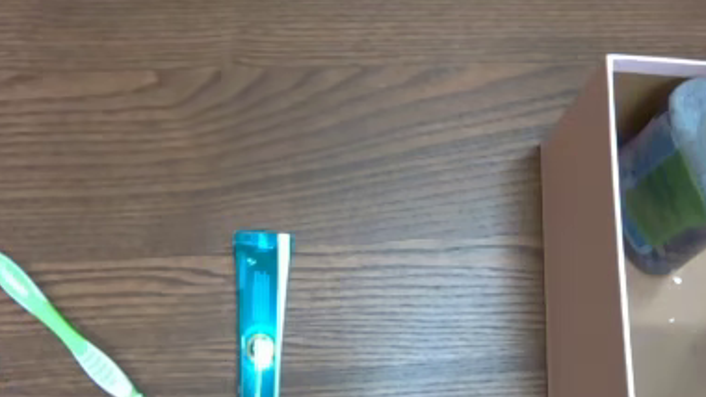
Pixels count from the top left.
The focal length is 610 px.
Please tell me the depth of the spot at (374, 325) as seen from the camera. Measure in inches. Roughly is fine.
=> 14 in from the camera.
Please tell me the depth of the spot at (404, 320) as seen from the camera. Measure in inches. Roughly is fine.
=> 14 in from the camera.
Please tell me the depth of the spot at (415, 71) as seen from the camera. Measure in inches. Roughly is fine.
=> 16 in from the camera.
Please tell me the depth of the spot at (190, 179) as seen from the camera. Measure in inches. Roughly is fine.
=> 15 in from the camera.
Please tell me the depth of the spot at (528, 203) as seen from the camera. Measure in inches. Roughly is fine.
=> 15 in from the camera.
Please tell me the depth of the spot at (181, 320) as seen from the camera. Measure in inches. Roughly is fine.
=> 14 in from the camera.
